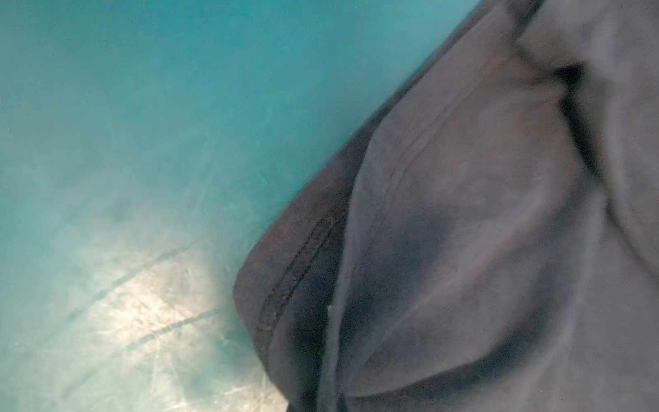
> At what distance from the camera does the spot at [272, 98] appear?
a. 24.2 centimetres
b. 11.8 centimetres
b
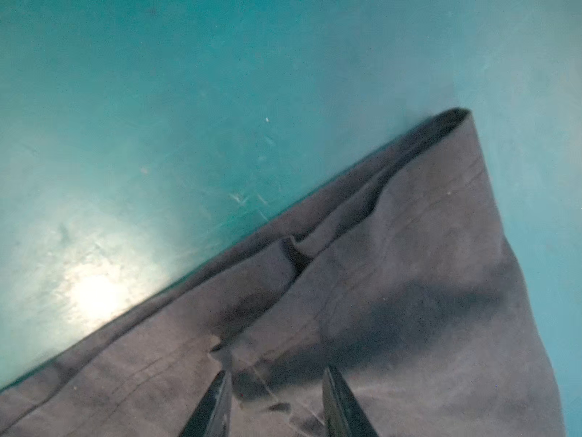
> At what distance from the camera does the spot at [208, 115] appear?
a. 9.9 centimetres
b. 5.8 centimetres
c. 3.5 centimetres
a
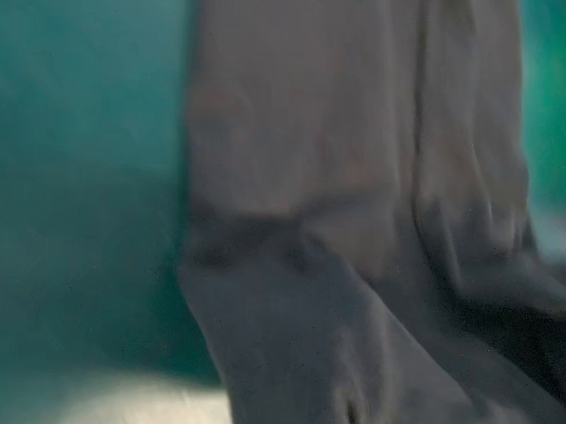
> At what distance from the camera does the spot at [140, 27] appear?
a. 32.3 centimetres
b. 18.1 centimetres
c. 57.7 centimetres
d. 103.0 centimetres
b
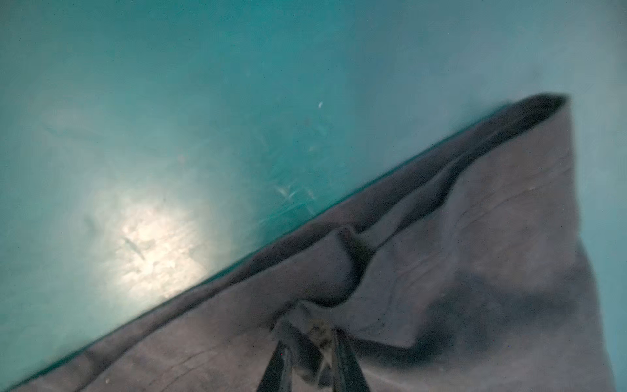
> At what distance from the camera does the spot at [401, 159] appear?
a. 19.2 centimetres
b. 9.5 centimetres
b
